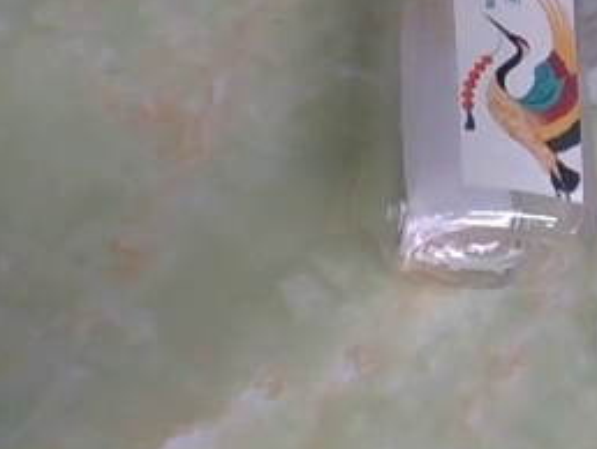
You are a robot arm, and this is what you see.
Prompt: Tell me the distance from the camera to the spot at pixel (376,348). Use mm. Tell me briefly.
Response: Estimated at 288 millimetres.

Prompt: distance between the spot at pixel (100,311) and the spot at pixel (12,352)? Use mm. Answer in a sentence.
Response: That's roughly 27 millimetres.

Prompt: What depth would a depth sensor at the camera report for the spot at pixel (258,165)? Use mm. Tell me briefly.
Response: About 303 millimetres from the camera.

